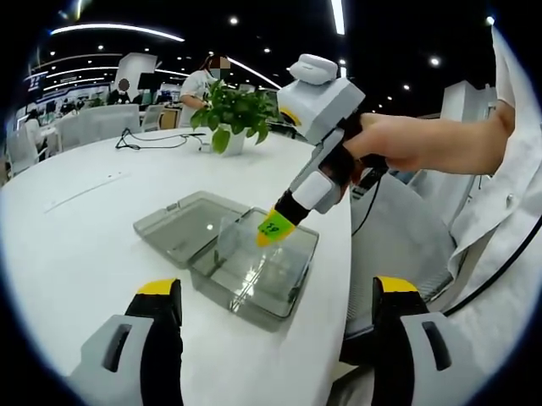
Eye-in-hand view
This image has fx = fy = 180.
Need the farther of the point at column 254, row 79 and the point at column 295, row 231 from the camera. Reply in plain English.
=> It's the point at column 254, row 79.
what is distance of the point at column 240, row 159 to the camera
Give it in inches. A rough figure will do. Reply in plain English.
=> Looks like 27 inches.
How far back from the lens is the point at column 350, row 63 (inches)? A rough figure will do. Reply in plain English.
=> Roughly 117 inches from the viewpoint.
Report the depth value at the point at column 256, row 68. Give it in inches. A rough figure will do. Reply in plain English.
=> Depth: 162 inches.
please estimate depth for the point at column 216, row 205
Give it in inches. A rough figure will do. Reply in plain English.
=> Looks like 12 inches.
What's the z-distance of the point at column 380, row 263 from the camera (inches)? A rough figure will do. Reply in plain English.
=> Somewhere near 10 inches.
